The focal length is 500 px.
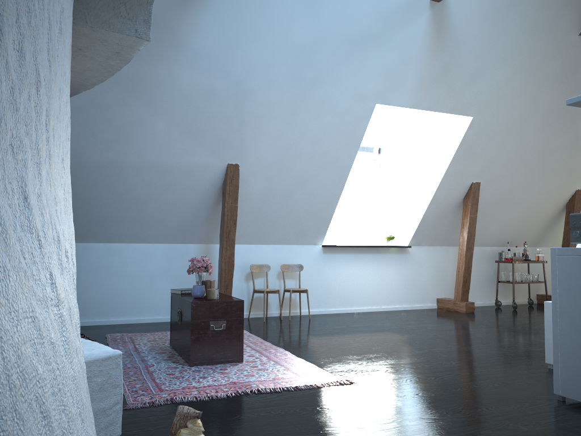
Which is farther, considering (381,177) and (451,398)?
(381,177)

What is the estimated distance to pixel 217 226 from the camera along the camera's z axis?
6.27 meters

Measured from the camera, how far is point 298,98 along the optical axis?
5.50m

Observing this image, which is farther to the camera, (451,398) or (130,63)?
(130,63)

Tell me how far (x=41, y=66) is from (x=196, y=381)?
10.1 ft

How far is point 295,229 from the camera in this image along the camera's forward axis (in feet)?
22.0

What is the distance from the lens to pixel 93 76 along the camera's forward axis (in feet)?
4.52

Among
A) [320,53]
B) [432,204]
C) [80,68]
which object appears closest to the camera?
[80,68]

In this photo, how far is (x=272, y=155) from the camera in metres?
5.85

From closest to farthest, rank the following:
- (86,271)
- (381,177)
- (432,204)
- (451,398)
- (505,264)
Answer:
(451,398)
(86,271)
(432,204)
(505,264)
(381,177)

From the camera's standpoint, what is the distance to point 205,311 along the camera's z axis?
3.90 m

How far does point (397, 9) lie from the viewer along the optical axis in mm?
5194

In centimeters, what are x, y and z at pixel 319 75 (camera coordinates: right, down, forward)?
(31, -153, 540)

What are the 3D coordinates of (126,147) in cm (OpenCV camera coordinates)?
(-171, -73, 526)

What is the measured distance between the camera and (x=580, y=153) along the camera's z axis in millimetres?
7443

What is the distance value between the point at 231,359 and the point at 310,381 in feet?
2.67

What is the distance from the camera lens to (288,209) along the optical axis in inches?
254

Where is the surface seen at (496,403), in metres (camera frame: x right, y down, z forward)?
(1.21, 1.09, 2.96)

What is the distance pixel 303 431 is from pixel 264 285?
4.19 metres

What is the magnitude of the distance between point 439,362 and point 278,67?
10.6 feet

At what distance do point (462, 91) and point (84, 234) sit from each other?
4778 mm

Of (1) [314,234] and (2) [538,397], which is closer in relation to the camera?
(2) [538,397]

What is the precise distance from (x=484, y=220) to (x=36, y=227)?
25.9 feet
